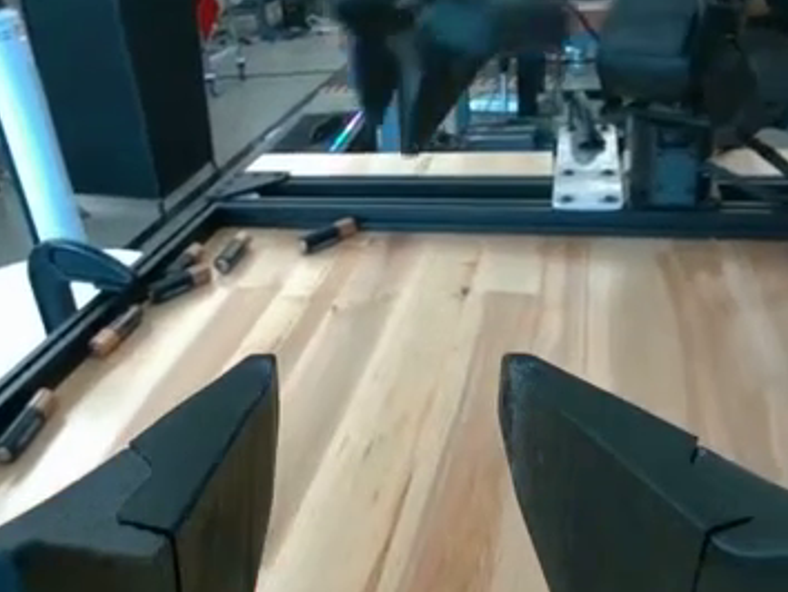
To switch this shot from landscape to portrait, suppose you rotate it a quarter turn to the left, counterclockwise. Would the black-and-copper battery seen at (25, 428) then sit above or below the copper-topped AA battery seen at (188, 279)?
Below
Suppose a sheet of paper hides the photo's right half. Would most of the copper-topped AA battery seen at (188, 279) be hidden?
No
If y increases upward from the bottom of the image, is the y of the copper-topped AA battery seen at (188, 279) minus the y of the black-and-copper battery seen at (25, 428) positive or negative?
Positive
